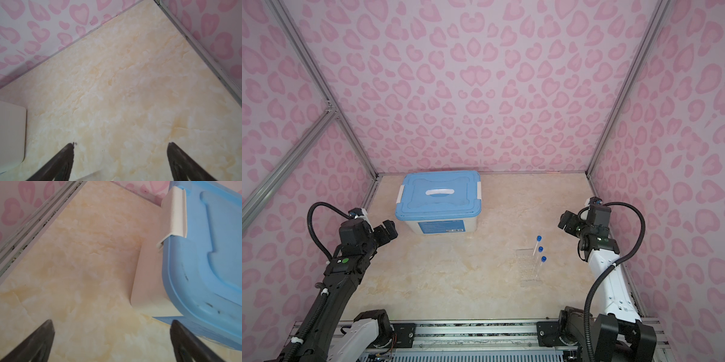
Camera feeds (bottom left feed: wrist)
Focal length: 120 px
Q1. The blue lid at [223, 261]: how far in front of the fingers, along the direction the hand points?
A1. 2.3 inches

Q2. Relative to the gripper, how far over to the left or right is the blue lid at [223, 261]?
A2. right 5.1 inches

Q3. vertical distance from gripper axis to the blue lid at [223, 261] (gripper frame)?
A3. up 0.8 inches

